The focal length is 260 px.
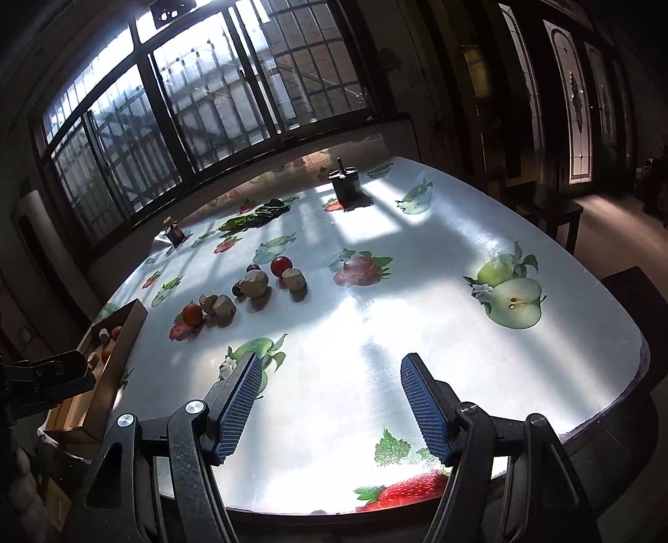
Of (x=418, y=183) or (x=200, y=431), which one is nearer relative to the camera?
(x=200, y=431)

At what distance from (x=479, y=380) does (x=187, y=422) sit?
0.176 m

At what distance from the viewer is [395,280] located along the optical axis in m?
0.271

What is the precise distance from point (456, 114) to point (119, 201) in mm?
2298

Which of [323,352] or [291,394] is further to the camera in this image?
[323,352]

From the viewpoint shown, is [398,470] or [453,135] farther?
[453,135]

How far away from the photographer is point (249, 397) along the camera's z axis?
0.318 ft

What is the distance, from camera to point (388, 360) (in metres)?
0.198

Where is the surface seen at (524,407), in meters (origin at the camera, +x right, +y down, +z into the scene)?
(0.128, 0.078, 0.119)

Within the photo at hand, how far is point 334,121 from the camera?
125.9 cm

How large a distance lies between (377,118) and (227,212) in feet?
3.285

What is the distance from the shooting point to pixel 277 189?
0.756m

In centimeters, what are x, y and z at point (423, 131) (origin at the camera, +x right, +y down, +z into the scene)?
(54.6, -91.8, 122.7)

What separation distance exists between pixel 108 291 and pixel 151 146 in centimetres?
124.5

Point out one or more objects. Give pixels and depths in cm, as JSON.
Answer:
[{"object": "cardboard tray", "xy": [121, 355], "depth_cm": 30.8}, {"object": "red tomato", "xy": [281, 266], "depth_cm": 33.7}, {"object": "dark square holder", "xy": [345, 185], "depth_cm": 49.4}, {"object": "small jar", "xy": [174, 231], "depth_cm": 75.5}]

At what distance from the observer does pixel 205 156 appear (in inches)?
52.98

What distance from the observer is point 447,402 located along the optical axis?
3.04 inches

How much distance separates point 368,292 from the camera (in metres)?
0.271
